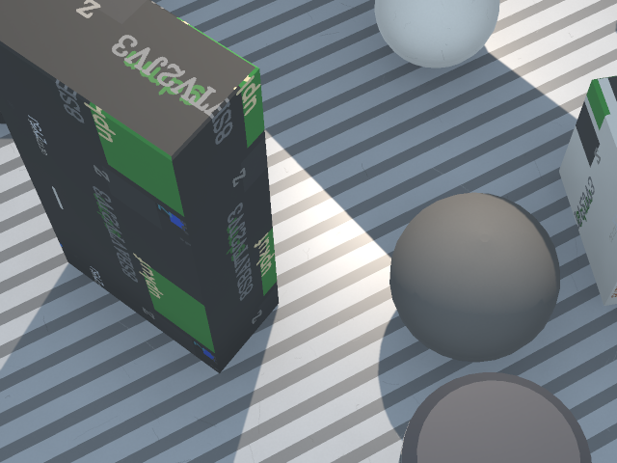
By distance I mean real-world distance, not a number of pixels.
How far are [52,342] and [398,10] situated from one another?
20.6 centimetres

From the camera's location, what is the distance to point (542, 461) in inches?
12.34

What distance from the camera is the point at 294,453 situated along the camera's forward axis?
1.484ft

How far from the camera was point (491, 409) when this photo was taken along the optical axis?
32.0 cm

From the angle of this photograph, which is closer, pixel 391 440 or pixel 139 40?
pixel 139 40

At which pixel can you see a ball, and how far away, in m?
(474, 277), 0.418 m

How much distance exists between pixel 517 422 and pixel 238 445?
164 millimetres

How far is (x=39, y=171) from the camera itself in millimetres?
414

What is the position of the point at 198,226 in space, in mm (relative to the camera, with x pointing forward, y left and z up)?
(361, 35, 2)

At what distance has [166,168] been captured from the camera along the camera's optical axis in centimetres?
32.6

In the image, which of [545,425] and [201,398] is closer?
[545,425]

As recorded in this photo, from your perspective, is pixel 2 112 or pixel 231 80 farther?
pixel 2 112

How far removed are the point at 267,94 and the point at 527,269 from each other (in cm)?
16.9

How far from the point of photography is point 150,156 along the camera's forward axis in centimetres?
32.7

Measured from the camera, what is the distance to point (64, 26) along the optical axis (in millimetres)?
340

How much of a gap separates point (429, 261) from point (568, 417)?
0.116 metres

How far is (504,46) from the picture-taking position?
0.544 meters

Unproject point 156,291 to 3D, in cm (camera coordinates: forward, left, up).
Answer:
(43.4, 5.8, -2.3)
